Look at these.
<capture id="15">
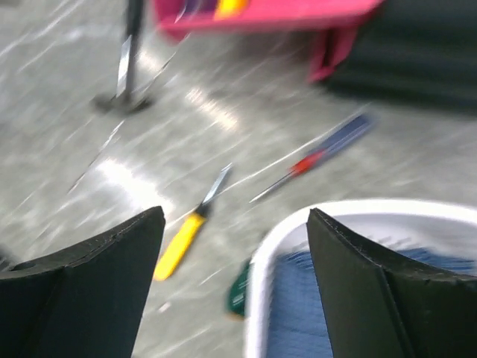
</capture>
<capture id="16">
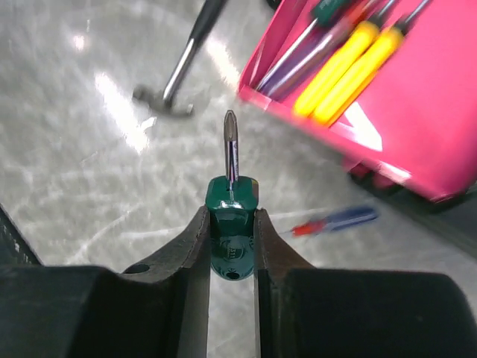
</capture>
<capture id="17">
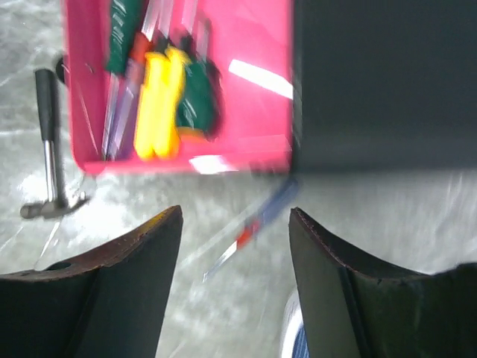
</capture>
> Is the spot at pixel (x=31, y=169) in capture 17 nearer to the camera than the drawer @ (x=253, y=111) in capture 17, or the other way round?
The drawer @ (x=253, y=111) in capture 17 is nearer the lens.
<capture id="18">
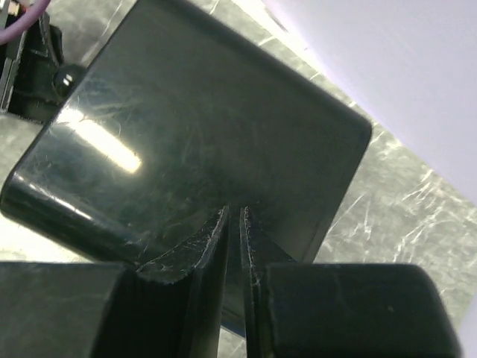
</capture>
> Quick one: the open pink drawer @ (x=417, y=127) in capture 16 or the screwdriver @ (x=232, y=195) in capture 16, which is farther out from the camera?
The more distant is the open pink drawer.
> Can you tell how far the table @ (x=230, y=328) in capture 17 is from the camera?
Roughly 366 millimeters from the viewpoint.
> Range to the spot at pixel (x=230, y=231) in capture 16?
Somewhere near 140 millimeters.
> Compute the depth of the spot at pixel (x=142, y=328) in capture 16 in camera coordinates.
Looks like 56 millimeters.
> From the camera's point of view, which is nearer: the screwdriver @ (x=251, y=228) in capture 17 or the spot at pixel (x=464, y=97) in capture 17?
the spot at pixel (x=464, y=97) in capture 17
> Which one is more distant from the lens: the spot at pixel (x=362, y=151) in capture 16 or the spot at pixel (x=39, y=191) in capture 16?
The spot at pixel (x=39, y=191) in capture 16 is the more distant one.
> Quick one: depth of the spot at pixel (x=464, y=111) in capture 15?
It's about 303 millimeters away.
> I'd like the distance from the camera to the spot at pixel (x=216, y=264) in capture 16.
I'd say 147 millimeters.
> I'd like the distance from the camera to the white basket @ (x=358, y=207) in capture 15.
244 millimeters.
